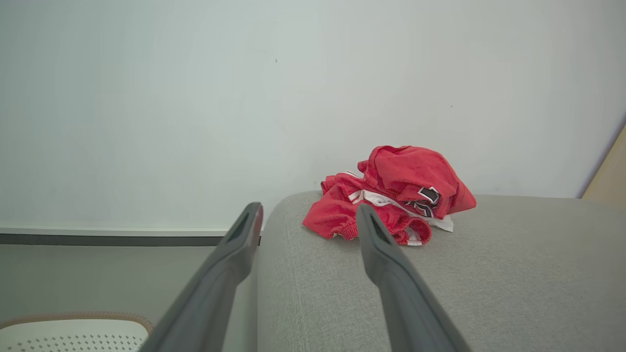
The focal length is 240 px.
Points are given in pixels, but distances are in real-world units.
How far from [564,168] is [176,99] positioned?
148.4 centimetres

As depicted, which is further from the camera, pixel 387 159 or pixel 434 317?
pixel 387 159

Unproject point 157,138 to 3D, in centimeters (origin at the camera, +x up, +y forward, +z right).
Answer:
(15.0, 63.7, -41.7)

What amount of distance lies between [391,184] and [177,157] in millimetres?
600

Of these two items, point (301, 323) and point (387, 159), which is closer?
point (301, 323)

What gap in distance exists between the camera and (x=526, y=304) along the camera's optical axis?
26.6 cm

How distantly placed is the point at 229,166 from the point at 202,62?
276mm

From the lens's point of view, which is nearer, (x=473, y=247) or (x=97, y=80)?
(x=473, y=247)

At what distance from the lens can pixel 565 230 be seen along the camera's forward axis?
0.434 metres

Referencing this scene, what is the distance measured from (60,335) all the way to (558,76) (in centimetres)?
150.1

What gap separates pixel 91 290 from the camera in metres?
0.601

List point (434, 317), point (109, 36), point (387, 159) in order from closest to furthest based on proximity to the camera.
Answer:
point (434, 317) < point (387, 159) < point (109, 36)

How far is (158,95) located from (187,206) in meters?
0.324

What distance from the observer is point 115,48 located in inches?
20.91

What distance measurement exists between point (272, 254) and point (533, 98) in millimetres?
1002

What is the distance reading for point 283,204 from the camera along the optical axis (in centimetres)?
50.1

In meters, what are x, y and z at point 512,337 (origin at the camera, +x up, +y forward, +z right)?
(-0.147, 0.229, 0.206)

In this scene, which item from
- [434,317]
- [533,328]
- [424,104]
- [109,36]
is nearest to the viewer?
[434,317]

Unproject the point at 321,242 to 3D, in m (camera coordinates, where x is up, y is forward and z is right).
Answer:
(-0.074, 0.365, 0.014)

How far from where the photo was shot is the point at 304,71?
627 millimetres

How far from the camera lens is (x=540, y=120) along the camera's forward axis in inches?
32.23

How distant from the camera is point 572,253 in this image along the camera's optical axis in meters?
0.363

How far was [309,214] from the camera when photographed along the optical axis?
0.395m
